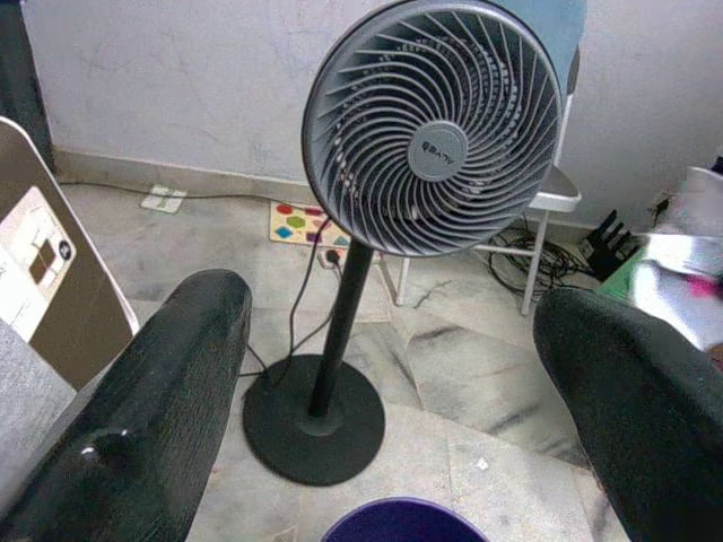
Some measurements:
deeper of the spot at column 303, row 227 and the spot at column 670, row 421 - the spot at column 303, row 227
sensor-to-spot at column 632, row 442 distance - 0.070 m
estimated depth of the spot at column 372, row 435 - 0.925 m
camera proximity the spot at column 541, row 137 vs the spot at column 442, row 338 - the spot at column 541, row 137
